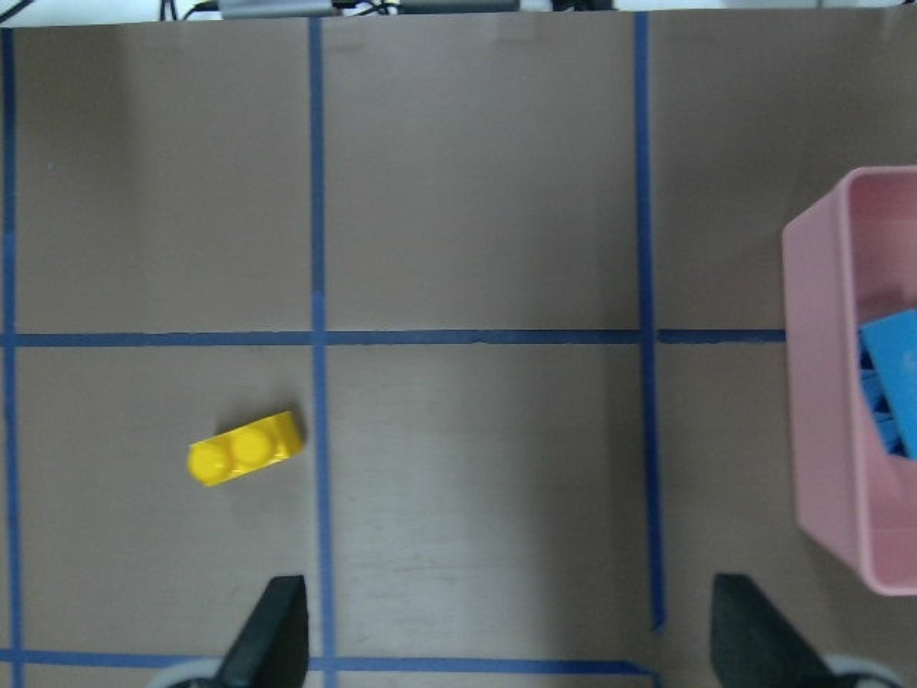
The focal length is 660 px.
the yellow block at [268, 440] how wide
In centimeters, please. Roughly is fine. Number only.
3
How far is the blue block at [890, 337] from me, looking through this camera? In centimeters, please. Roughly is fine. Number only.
44
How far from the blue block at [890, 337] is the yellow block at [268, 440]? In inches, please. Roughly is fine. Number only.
16
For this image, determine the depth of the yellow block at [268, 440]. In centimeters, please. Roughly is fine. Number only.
44
